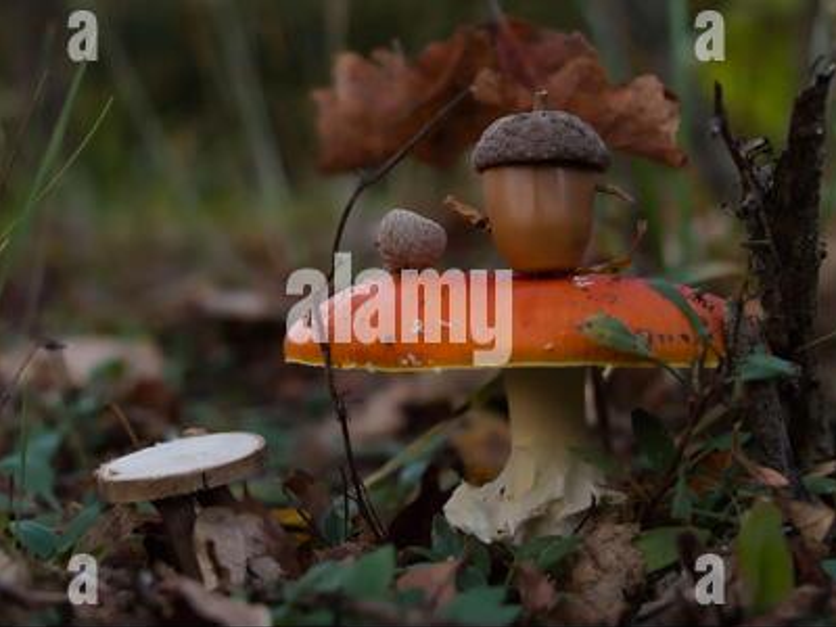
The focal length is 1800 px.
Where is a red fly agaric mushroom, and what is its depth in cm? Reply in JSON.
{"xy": [527, 377], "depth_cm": 36.4}
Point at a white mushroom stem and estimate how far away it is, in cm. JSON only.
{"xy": [536, 462], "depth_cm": 36.4}
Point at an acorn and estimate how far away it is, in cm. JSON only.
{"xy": [540, 187], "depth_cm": 34.7}
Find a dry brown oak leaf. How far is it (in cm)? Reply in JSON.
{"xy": [498, 90], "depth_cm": 40.3}
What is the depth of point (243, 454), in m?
0.338
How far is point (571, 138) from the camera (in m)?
0.344
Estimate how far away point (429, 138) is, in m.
0.439
